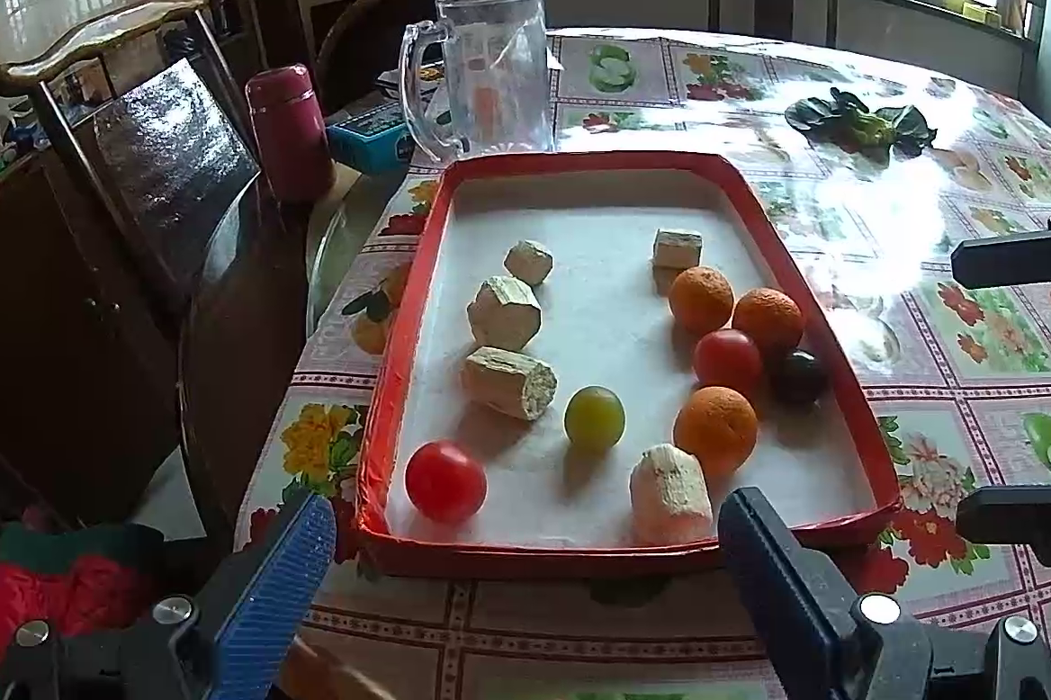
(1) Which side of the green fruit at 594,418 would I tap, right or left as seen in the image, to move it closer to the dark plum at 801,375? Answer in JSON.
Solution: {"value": "left"}
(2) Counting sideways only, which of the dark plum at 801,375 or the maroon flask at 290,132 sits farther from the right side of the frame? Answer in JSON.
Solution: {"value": "the maroon flask"}
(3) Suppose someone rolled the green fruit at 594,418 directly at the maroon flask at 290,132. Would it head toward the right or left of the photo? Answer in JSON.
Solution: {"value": "left"}
